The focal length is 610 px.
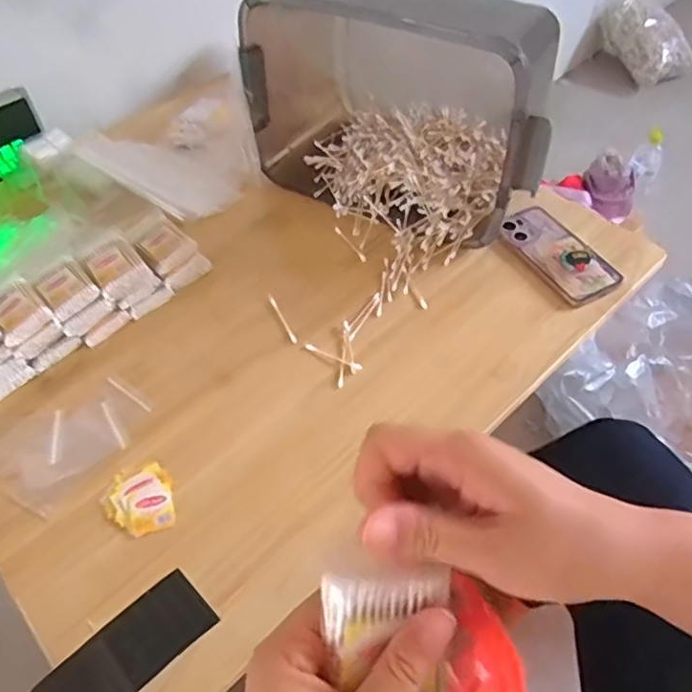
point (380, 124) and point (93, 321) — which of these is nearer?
point (93, 321)

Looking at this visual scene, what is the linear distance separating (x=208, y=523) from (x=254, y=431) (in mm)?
102

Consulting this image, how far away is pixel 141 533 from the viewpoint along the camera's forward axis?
0.574 m

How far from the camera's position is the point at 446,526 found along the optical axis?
0.256m

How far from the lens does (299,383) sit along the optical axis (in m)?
0.669

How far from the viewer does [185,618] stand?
52.5 cm

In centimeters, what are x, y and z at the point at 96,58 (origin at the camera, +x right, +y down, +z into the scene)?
(-39.9, -45.9, 98.1)

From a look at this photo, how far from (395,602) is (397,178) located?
0.654 meters

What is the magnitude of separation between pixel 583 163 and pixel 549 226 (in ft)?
4.404

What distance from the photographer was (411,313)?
72.8 cm

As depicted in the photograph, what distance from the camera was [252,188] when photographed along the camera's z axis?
0.857 metres

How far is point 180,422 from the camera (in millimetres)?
642

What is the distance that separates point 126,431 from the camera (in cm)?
63.9

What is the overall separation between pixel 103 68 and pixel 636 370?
101.3cm

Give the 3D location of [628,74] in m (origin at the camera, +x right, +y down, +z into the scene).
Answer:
(1.062, -1.023, 2.302)

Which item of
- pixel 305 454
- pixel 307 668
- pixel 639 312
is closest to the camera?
pixel 307 668

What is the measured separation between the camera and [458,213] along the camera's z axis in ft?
2.572

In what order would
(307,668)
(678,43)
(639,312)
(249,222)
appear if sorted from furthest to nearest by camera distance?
(678,43) > (639,312) > (249,222) > (307,668)

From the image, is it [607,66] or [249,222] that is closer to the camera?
[249,222]

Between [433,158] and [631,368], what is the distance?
51.8 centimetres

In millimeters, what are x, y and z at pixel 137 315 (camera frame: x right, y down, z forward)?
(-249, -37, 734)

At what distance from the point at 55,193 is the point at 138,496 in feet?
1.649

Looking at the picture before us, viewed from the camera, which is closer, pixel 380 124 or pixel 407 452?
pixel 407 452
